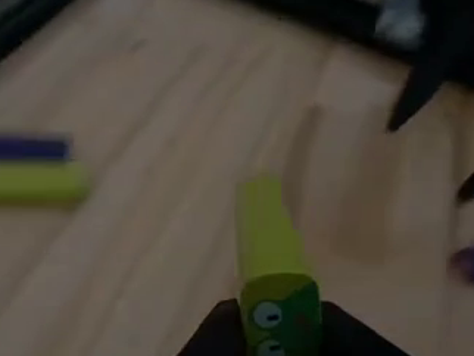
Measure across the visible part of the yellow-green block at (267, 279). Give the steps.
True size ≈ 1.3 cm
Edge pixels: (241, 283), (310, 273)
Apparent size = √((310 − 241)² + (283 − 273)²) = 70 px
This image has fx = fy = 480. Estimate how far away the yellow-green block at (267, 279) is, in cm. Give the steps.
Depth = focal length × true size / apparent size = 480 × 1.3 / 70 = 8.9 cm
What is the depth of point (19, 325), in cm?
26.7
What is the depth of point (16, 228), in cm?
30.2
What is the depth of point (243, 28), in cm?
47.8
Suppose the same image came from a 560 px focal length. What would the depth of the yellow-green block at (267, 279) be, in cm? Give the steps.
Depth = focal length × true size / apparent size = 560 × 1.3 / 70 = 10.4 cm
